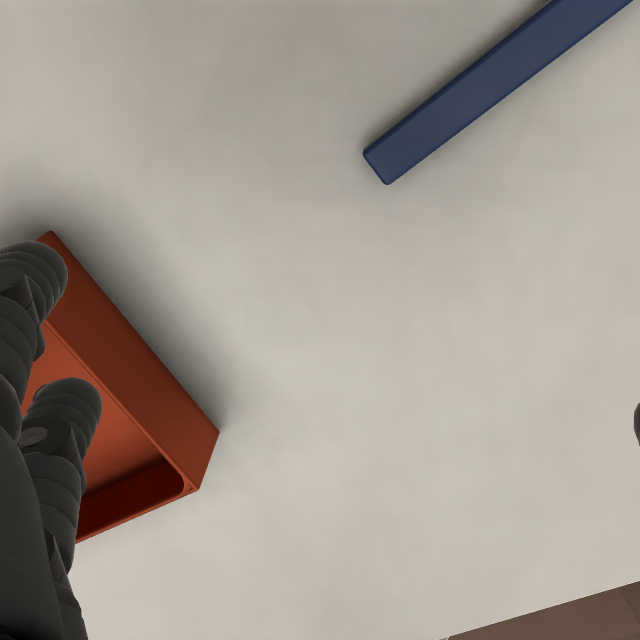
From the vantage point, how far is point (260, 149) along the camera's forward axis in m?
0.217

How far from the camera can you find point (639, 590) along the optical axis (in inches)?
53.11

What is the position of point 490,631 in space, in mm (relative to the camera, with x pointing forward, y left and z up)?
(1453, -430, -786)

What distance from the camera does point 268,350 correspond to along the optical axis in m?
0.258

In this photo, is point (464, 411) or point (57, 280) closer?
point (57, 280)

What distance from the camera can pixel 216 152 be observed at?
0.219 m

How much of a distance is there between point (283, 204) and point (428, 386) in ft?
0.343

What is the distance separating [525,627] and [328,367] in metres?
1.482

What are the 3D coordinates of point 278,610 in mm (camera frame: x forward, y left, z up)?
(341, 25, -172)

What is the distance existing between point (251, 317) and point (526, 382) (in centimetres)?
12.5

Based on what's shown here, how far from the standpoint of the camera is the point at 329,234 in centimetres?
23.1

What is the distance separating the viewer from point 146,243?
239 mm

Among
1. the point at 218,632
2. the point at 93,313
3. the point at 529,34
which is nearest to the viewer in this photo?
the point at 529,34

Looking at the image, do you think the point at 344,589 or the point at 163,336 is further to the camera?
the point at 344,589

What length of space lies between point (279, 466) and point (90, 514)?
9.4 cm

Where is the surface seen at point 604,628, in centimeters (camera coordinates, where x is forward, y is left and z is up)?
(141.5, -69.9, -75.8)

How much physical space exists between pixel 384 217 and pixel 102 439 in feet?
0.581

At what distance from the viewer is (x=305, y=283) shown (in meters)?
0.242

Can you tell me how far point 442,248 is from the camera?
0.230m

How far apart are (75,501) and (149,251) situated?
14.1 centimetres

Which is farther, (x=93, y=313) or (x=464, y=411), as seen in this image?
(x=464, y=411)

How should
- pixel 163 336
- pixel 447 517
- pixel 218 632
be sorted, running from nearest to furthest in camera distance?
pixel 163 336, pixel 447 517, pixel 218 632

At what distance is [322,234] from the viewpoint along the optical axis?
0.231 m
